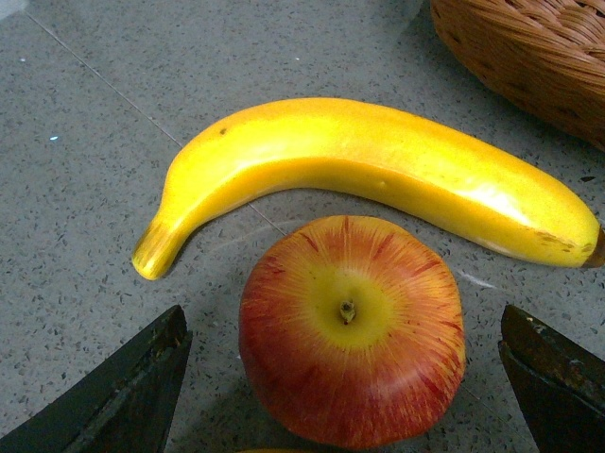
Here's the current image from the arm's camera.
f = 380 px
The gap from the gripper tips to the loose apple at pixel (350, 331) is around 0.007 metres.
